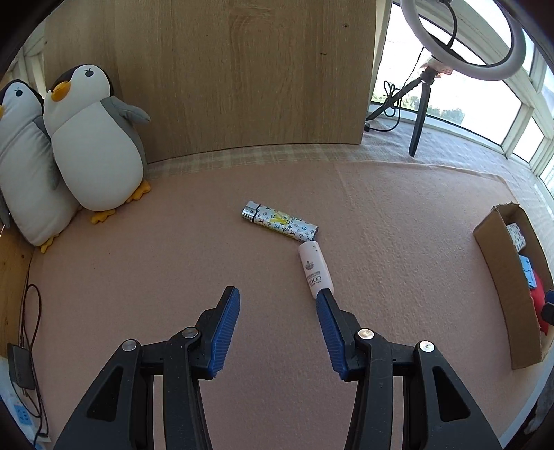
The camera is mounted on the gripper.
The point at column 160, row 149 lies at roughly 278 millimetres from the camera.
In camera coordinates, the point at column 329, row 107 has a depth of 276 millimetres.
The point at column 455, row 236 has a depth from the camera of 230 millimetres.
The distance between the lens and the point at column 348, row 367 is 61 millimetres.
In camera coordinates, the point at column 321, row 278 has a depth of 178 millimetres.
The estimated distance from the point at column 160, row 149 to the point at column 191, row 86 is 110 millimetres.
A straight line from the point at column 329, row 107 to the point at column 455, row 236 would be 269 millimetres long.
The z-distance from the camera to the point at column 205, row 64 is 202 millimetres.
